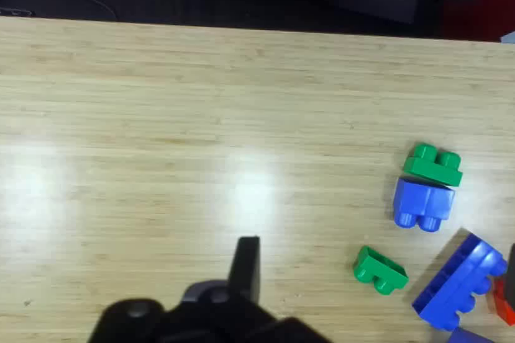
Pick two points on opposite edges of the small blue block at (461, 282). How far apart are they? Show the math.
Actual size ≈ 12.6 cm
Opposite edges: (428, 323), (492, 247)
Size in the image = √((492 − 428)² + (323 − 247)²) = 99 px
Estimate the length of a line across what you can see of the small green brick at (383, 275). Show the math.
Actual size ≈ 6.9 cm
Opposite edges: (356, 259), (402, 286)
Size in the image = √((402 − 356)² + (286 − 259)²) = 53 px
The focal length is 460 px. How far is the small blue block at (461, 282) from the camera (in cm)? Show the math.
Depth = focal length × actual size / size in the image = 460 × 12.6 / 99 = 58.5 cm
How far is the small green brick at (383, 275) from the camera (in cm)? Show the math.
Depth = focal length × actual size / size in the image = 460 × 6.9 / 53 = 59.9 cm
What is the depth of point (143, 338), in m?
0.097
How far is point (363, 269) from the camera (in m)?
0.575
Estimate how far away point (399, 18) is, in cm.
140.3
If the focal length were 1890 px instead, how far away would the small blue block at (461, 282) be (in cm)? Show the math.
Depth = focal length × actual size / size in the image = 1890 × 12.6 / 99 = 240.5 cm
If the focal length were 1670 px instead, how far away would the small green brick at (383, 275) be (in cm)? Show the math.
Depth = focal length × actual size / size in the image = 1670 × 6.9 / 53 = 217.4 cm
